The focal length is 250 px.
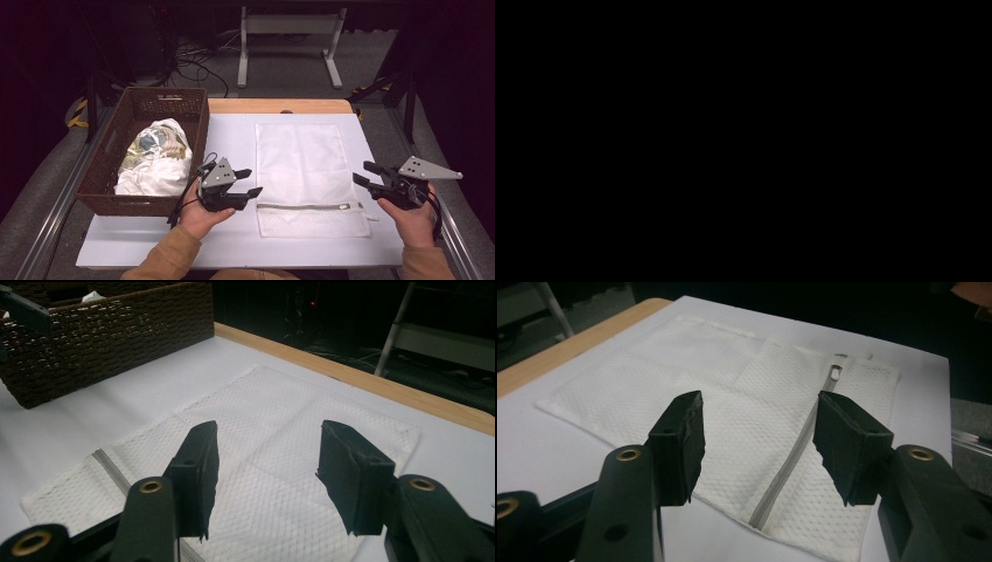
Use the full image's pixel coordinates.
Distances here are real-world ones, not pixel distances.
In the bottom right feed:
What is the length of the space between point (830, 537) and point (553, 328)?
2432mm

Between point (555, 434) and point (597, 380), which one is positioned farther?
point (597, 380)

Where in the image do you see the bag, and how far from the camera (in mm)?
[731, 374], 353 mm

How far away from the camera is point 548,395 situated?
321 mm

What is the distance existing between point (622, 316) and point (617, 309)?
200.6cm

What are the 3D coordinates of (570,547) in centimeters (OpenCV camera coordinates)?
(-4.4, 3.1, 6.3)

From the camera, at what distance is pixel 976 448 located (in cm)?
101.5

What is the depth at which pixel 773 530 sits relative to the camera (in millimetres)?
208

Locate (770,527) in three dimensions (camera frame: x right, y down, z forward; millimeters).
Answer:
(22, 88, 210)

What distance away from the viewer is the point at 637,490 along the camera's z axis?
60 mm

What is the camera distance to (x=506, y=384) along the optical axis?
0.371 meters

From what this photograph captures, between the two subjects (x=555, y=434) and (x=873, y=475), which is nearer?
(x=873, y=475)

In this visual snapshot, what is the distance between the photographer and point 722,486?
237mm

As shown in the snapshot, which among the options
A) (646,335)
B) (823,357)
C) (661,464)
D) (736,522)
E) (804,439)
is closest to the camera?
(661,464)

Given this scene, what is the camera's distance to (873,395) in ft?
1.054

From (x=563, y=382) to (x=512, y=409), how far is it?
0.212 ft

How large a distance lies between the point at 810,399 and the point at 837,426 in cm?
23.4

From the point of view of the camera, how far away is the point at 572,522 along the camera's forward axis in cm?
6.4
